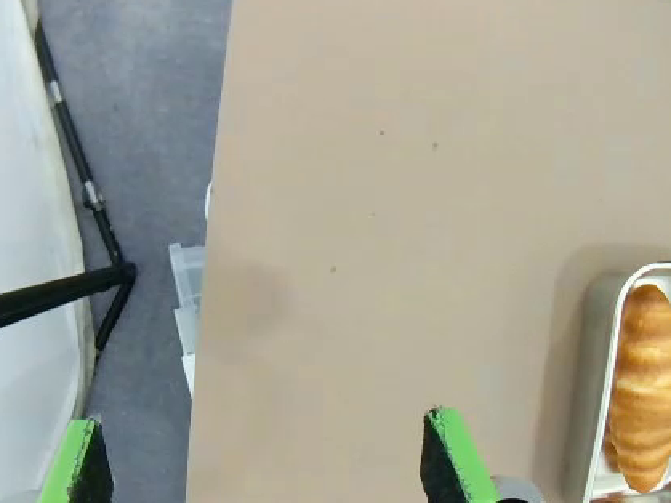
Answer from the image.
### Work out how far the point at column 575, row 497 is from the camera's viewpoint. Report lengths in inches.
13.6 inches

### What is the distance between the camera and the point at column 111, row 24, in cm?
112.3 centimeters

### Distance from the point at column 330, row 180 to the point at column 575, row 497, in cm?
26.3 centimeters

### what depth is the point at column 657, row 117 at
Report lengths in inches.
13.9 inches

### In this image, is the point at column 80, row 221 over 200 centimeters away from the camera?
no

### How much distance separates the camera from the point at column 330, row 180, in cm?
33.4 centimeters

